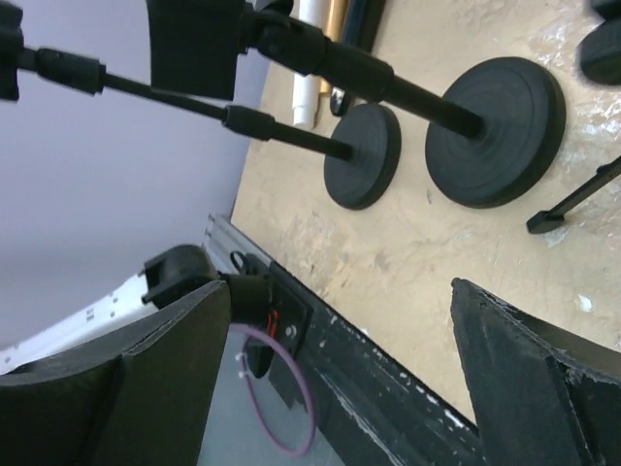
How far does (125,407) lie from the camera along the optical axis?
8.0 centimetres

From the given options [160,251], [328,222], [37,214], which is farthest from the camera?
[160,251]

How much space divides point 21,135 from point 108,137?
109 mm

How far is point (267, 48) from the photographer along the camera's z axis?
0.693ft

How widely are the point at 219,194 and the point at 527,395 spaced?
739 millimetres

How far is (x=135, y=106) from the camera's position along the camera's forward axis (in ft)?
2.24

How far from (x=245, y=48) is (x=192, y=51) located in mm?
26

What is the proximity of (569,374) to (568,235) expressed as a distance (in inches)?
8.28

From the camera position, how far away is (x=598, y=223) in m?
0.23

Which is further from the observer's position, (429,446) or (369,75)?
(429,446)

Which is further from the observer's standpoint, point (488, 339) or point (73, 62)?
point (73, 62)

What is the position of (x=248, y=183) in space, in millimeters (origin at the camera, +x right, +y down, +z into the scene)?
(-98, -79, 694)

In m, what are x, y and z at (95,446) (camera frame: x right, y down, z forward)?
(-0.036, 0.036, 0.072)

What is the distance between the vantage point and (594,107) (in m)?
0.24

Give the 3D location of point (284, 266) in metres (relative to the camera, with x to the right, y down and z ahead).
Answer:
(-0.032, 0.043, 0.548)

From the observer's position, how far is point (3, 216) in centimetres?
64.6

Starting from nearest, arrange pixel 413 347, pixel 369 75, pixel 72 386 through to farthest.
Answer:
1. pixel 72 386
2. pixel 369 75
3. pixel 413 347

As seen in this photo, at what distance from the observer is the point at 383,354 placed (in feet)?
1.20

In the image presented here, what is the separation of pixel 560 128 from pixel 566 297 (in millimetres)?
106

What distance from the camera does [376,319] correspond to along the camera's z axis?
383 mm

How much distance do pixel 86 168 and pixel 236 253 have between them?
27.4 cm

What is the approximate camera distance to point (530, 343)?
8.5 centimetres
